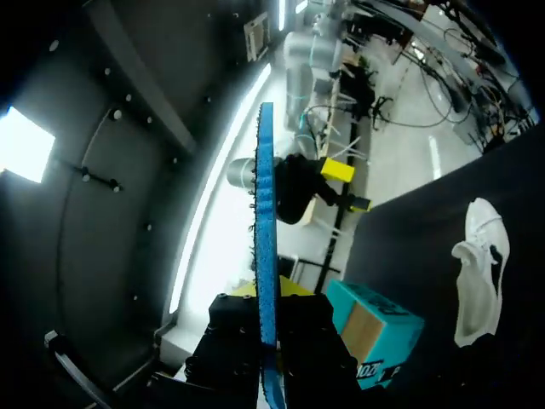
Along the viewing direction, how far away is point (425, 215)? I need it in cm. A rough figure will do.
about 41 cm
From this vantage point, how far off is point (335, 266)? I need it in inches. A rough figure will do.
about 113 in
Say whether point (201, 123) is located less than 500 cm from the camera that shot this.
yes
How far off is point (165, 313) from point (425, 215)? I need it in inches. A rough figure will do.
about 147 in
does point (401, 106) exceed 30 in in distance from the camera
yes
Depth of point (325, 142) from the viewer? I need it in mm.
about 2934 mm
